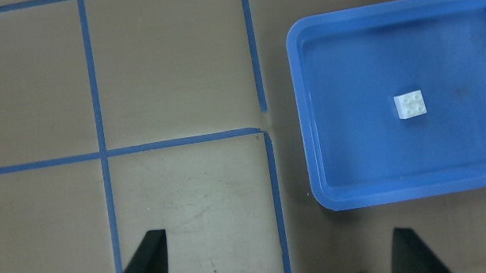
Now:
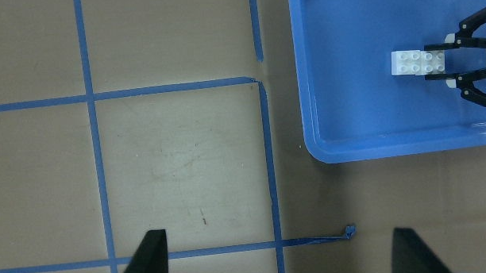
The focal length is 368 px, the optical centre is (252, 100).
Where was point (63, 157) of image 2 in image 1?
[77, 213]
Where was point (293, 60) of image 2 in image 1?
[295, 109]
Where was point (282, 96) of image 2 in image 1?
[287, 144]
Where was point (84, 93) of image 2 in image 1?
[98, 150]
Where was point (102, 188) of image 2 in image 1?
[116, 243]
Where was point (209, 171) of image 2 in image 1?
[219, 222]
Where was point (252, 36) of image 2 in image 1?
[255, 89]
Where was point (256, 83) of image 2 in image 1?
[262, 133]
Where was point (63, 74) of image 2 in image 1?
[77, 133]
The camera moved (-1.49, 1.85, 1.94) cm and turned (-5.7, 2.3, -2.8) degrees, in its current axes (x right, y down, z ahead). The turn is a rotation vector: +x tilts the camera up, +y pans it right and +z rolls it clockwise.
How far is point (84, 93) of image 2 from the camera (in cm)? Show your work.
Match in image 1: (98, 150)
Lens distortion: small
Without the rotation = (98, 150) rotated by (5.7, -2.3, 2.8) degrees = (80, 106)
Shift in y = 106 − 93 = 13 px
Pixels from centre = 106 − 100 = 6 px
Depth = (focal length × move down − pixels from centre × move ahead) / shift = (368 × 1.85 − 6 × 1.94) / 13 = (680.8 − 11.64) / 13 = 669.16 / 13 = 51.5 cm
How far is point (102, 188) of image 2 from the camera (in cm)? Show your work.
Match in image 1: (116, 243)
Lens distortion: small
Without the rotation = (116, 243) rotated by (5.7, -2.3, 2.8) degrees = (98, 197)
Shift in y = 197 − 188 = 9 px, too small to triangulate
Estimated depth ≈ 52.2 cm
